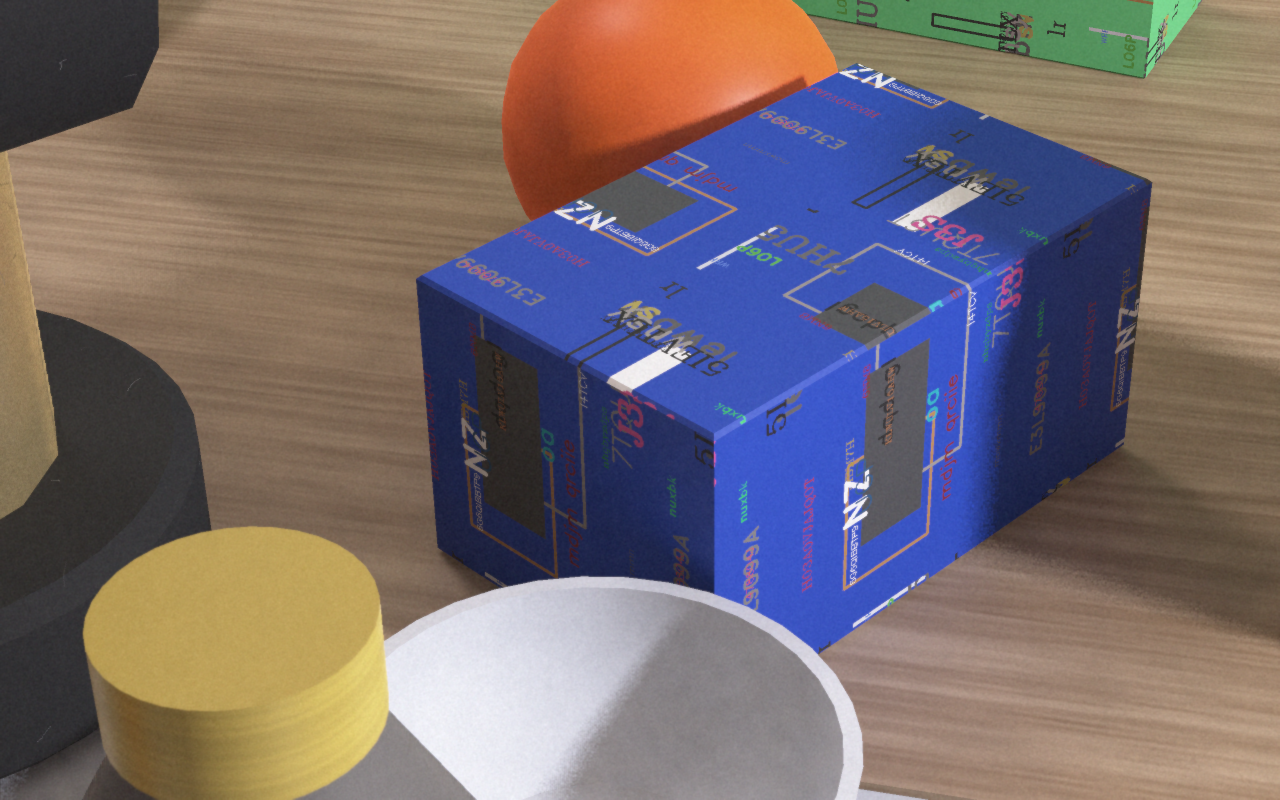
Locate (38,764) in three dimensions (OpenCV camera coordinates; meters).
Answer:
(-0.106, 0.064, 0.436)

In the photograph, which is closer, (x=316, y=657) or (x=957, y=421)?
(x=316, y=657)

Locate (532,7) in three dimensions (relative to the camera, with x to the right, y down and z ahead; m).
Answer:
(-0.030, -0.110, 0.692)

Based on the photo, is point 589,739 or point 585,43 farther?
point 585,43

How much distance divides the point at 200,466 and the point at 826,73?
16.6 cm

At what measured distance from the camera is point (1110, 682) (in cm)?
44.6

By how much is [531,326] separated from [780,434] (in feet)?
0.162

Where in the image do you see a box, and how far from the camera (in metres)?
(788, 356), 0.423 metres

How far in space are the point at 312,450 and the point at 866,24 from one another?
23.8 cm

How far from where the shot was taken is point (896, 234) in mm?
457

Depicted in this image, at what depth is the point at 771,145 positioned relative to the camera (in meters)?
0.487

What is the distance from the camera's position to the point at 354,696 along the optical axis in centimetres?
24.8

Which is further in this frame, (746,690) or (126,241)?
(126,241)

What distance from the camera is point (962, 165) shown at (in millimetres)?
479

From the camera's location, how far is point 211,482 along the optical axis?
50.4 centimetres

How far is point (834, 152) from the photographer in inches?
19.07

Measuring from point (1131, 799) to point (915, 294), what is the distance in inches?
3.75

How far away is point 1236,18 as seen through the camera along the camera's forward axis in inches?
26.66
